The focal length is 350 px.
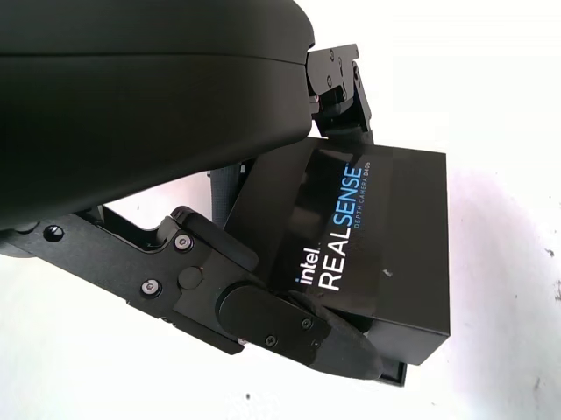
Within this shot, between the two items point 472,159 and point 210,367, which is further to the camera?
point 472,159

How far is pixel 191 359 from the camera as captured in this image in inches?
7.00

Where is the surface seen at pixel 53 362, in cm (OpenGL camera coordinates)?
(-11.7, -8.0, -17.5)

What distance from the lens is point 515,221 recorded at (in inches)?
9.18

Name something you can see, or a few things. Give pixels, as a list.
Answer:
- black box lid (378, 228)

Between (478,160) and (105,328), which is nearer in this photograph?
(105,328)

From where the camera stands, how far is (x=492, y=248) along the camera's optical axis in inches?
8.80

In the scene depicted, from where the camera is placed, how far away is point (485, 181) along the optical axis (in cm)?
24.6

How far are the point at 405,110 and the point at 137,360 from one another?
9.95 inches

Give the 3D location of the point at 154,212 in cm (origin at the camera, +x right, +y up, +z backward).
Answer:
(-8.1, -0.3, -22.1)

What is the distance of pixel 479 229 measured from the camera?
9.03 inches

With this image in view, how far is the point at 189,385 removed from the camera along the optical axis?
17.2cm

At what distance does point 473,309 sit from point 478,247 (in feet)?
0.139

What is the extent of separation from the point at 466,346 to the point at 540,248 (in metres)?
0.091

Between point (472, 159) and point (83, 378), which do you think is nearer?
point (83, 378)

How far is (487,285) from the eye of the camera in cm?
21.2

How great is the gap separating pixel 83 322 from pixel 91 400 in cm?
3.9

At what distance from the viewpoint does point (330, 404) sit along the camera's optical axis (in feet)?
0.568
